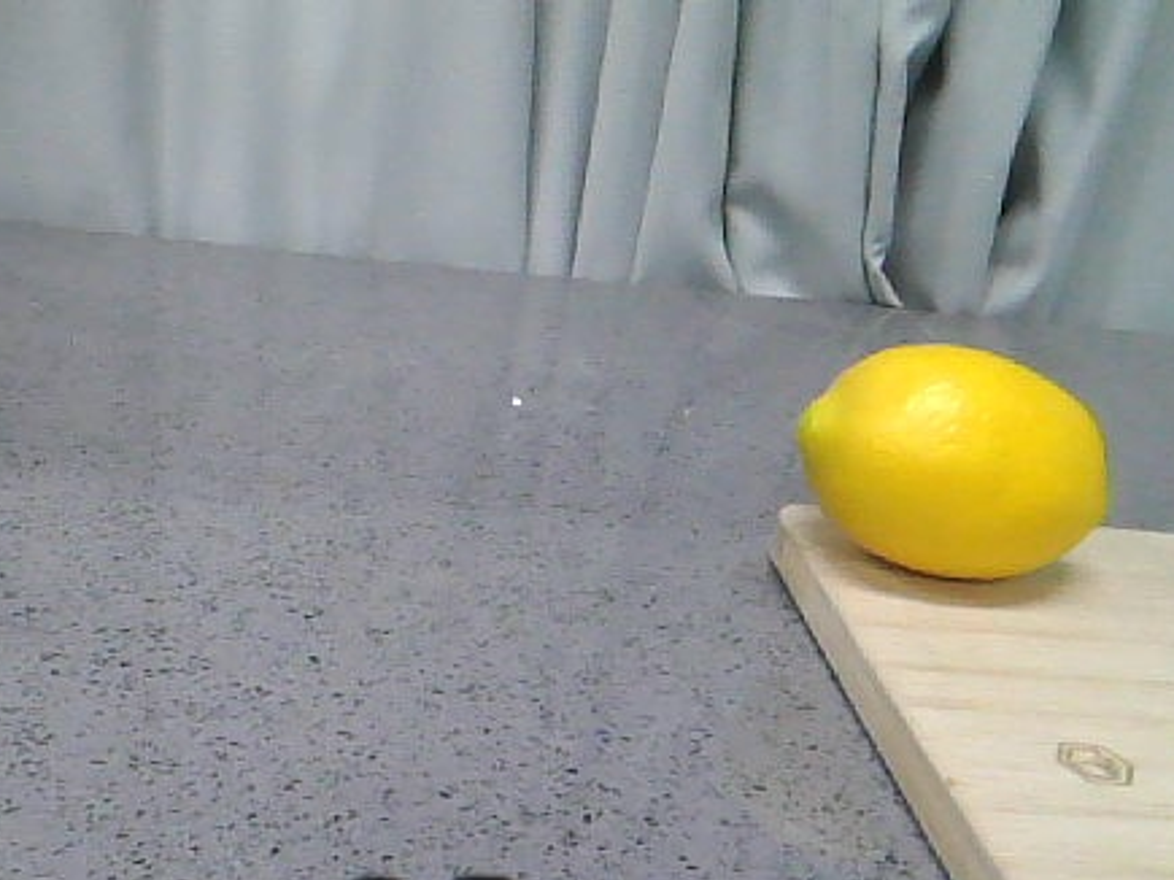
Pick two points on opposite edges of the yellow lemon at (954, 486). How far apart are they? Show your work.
Physical span ≈ 6.4 cm
Edges: (954, 346), (954, 579)
Span in the image = 579 − 346 = 233 px
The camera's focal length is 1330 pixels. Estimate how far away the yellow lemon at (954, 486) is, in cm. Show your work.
Depth = focal length × physical span ÷ span in the image = 1330 × 6.4 ÷ 233 = 36.5 cm
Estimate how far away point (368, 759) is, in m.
0.32
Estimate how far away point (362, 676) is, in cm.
34.7
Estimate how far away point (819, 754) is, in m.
0.34
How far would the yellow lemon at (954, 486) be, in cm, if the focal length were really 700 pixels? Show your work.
Depth = focal length × physical span ÷ span in the image = 700 × 6.4 ÷ 233 = 19.2 cm
